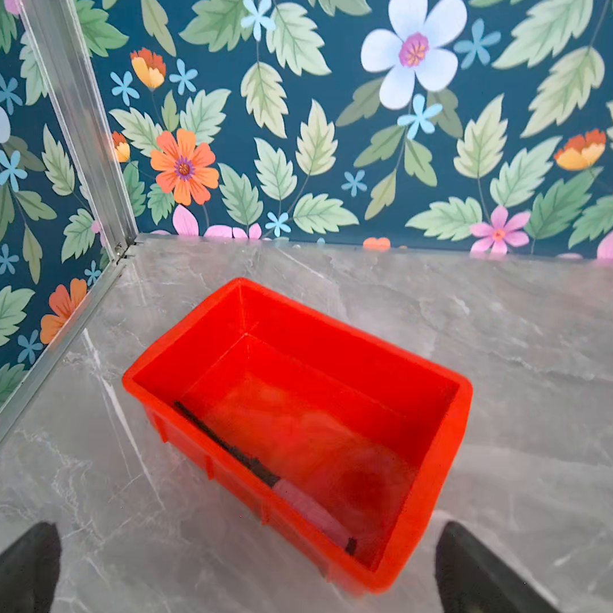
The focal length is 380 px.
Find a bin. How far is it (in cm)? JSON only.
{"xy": [316, 330], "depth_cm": 29.4}
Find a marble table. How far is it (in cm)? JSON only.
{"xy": [612, 394], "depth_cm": 29.1}
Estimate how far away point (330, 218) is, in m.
0.477
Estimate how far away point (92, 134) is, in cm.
46.2
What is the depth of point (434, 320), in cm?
36.1
